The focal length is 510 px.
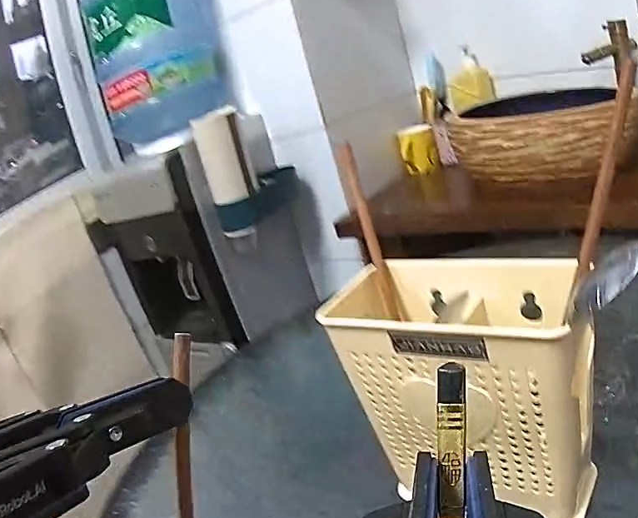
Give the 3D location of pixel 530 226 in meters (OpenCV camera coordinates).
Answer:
(0.339, -0.060, 0.786)

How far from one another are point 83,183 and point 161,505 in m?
0.949

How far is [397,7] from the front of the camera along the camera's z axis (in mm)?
1224

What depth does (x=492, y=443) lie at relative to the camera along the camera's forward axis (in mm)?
256

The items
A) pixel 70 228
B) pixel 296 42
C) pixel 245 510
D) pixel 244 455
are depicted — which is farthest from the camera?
pixel 70 228

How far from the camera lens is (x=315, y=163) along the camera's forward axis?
1.087 m

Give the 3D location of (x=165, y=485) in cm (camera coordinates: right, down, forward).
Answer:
(-15.8, 20.7, 44.5)

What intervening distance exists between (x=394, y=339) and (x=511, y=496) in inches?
5.01

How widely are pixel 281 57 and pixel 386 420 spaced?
35.11 inches

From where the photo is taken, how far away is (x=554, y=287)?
10.28 inches

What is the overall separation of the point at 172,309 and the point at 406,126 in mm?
722

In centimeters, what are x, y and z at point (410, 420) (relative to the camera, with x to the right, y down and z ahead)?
(5.2, 9.4, 28.6)

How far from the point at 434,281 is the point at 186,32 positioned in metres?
0.892

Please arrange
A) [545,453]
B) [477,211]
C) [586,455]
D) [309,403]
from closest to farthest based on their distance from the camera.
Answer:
[545,453] → [586,455] → [309,403] → [477,211]

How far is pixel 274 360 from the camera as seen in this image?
59.8cm

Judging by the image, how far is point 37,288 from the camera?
1.032 metres

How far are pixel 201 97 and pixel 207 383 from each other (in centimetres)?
65.9

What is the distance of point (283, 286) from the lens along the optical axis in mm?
1172

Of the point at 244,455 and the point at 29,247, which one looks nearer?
the point at 244,455

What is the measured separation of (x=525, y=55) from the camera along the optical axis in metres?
1.087

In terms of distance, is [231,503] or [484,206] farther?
[484,206]

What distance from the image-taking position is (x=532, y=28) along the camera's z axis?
104.8cm
